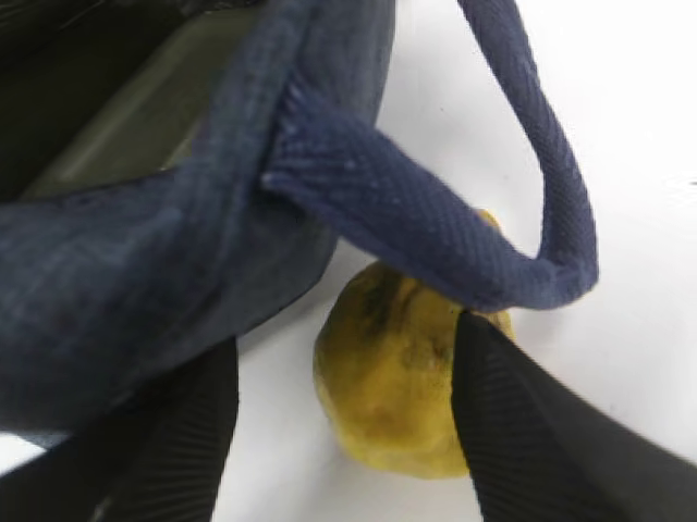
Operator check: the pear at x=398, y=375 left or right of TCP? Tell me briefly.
The lateral correction needed for the pear at x=398, y=375 is to the right.
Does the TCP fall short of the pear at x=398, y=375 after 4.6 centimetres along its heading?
No.
